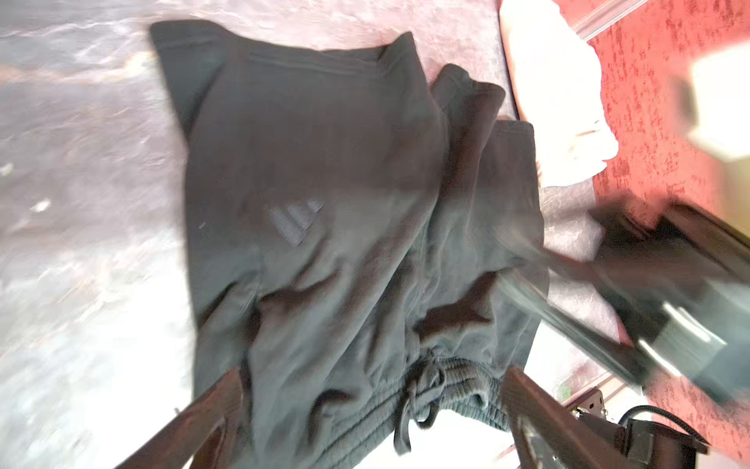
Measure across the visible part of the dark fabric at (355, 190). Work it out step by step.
Real size ≈ 40.3 cm
Edge pixels: (338, 50), (385, 437)
Size in the image = √((385 - 338)² + (437 - 50)²) = 390 px
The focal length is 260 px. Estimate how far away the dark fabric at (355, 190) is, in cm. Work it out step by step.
Distance = focal length × real size / size in the image = 260 × 40.3 / 390 = 26.9 cm
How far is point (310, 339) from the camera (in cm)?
23.1
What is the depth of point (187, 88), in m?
0.24
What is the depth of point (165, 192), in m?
0.22
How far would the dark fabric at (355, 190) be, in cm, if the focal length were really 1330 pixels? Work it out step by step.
Distance = focal length × real size / size in the image = 1330 × 40.3 / 390 = 137.4 cm
